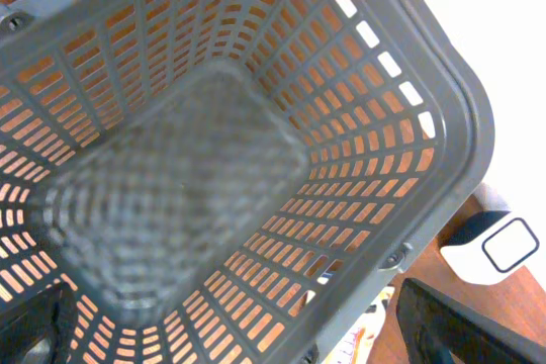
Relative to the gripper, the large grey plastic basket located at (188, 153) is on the left.
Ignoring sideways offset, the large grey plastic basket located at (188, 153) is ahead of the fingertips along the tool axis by 0.360 meters.
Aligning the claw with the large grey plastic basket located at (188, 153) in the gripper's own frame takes 0.072 meters left and 0.093 meters down.
